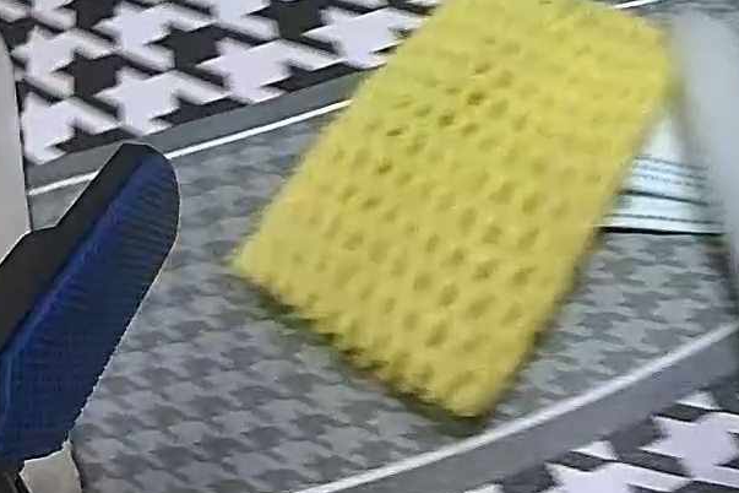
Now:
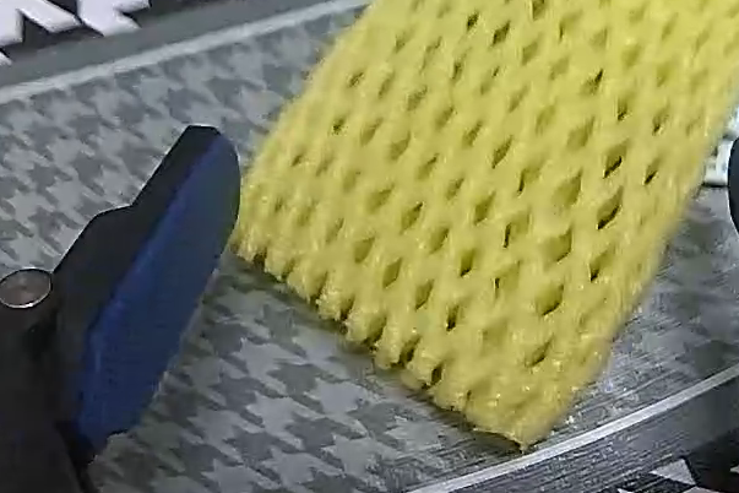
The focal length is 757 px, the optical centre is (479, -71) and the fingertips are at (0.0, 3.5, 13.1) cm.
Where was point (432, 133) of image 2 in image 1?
[393, 194]
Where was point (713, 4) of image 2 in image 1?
[609, 89]
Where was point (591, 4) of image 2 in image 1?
[513, 95]
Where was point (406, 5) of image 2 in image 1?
[374, 102]
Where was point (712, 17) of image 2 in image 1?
[608, 99]
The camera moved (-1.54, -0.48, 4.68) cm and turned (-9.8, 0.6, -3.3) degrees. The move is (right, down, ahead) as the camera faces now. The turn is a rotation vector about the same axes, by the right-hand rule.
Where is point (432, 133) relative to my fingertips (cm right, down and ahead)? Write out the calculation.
Match in image 1: (393, 194)
Lens distortion: too large to triangulate
Depth by eye: about 12.4 cm
Right of the camera = (x - centre x) * depth / focal length = (432 - 479) * 12.4 / 757 = -0.8 cm
Down from the camera = (y - centre y) * depth / focal length = (133 - (-71)) * 12.4 / 757 = 3.3 cm
From the fingertips = (right, down, depth) - fingertips = (-0.8, 3.3, 12.4) - (0.0, 3.5, 13.1) = (-0.8, -0.2, -0.7) cm
Between the fingers? yes
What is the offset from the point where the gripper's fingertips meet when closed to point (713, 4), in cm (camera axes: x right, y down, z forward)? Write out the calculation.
Match in image 1: (609, 89)
Lens distortion: small
Without the rotation = (609, 89) rotated by (9.8, -0.6, 3.3) degrees = (593, -36)
Shift in x = 593 - 713 = -120 px
Pixels from centre = 593 - 479 = 114 px
Depth = (focal length * move right - pixels from centre * move ahead) / shift = (757 * (-1.54) - 114 * 4.68) / (-120) = (-1165.78 - 533.52) / (-120) = -1699.3 / (-120) = 14.2 cm
Right of the camera: about 4.6 cm
Down from the camera: about 1.4 cm
From the fingertips = (right, down, depth) - fingertips = (4.6, 1.4, 14.2) - (0.0, 3.5, 13.1) = (4.6, -2.1, 1.1) cm
Between the fingers? no
